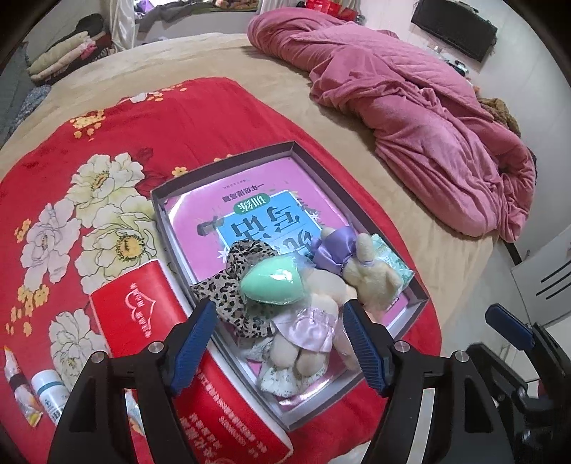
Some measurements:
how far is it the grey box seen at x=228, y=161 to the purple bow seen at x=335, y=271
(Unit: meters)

0.200 meters

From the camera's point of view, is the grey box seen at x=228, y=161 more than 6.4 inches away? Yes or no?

yes

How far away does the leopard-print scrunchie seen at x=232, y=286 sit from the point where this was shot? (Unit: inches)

7.4 inches

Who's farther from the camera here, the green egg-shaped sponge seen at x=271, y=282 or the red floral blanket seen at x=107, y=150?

the red floral blanket

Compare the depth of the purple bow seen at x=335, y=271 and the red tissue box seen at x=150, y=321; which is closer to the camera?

the red tissue box

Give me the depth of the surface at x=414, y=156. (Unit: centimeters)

33.3 centimeters

